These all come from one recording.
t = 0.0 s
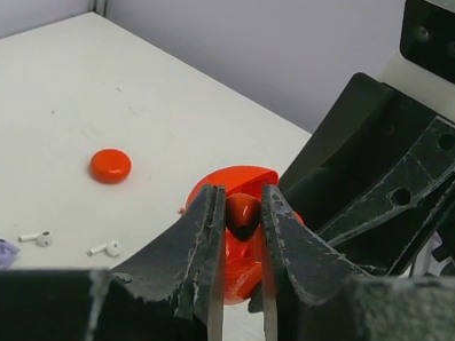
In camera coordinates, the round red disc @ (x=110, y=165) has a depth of 21.4 in.
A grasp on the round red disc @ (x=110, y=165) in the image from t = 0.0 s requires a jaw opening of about 2.0 in.
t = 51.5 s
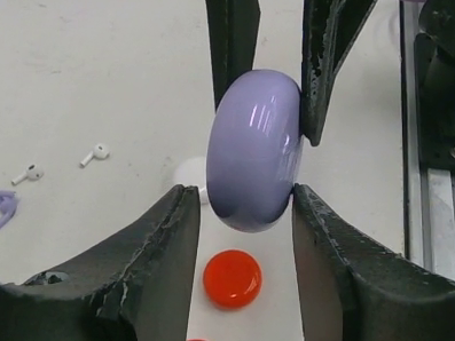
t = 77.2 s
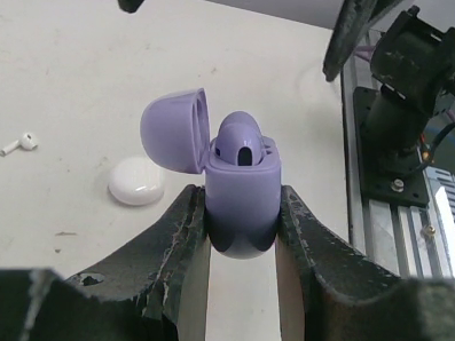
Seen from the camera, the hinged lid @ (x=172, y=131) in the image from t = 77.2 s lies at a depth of 4.5 in.
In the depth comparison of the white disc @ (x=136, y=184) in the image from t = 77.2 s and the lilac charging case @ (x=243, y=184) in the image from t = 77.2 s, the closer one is the lilac charging case.
